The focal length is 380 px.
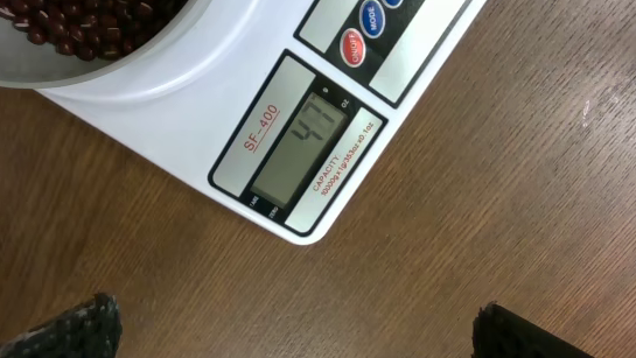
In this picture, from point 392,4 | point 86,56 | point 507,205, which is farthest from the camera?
point 507,205

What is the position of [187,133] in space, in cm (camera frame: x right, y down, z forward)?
(-5.7, -2.0, 16.4)

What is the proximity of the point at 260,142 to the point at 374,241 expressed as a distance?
0.08 meters

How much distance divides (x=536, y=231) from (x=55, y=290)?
262 millimetres

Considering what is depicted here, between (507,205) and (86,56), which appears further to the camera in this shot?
(507,205)

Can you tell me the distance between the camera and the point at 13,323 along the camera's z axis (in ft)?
0.67

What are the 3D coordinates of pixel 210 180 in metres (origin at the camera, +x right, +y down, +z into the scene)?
(-0.049, 0.001, 0.170)

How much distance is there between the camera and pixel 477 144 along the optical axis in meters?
0.19

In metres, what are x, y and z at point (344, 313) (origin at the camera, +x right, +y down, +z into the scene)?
(0.015, 0.074, 0.208)

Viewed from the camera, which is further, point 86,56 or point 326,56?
point 326,56

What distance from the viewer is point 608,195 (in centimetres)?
20.1

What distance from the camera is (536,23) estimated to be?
184mm

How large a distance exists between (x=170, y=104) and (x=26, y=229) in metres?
0.11

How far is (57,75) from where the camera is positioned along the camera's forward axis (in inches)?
4.98

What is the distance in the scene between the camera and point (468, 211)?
0.656ft

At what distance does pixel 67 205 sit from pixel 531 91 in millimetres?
243

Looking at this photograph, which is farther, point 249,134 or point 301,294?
point 301,294

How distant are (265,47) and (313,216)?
0.08m

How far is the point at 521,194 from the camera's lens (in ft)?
0.65

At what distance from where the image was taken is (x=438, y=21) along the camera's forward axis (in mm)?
167

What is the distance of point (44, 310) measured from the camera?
7.95 inches

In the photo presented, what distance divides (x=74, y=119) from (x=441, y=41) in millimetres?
179

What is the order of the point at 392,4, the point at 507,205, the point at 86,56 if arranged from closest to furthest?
the point at 86,56 < the point at 392,4 < the point at 507,205
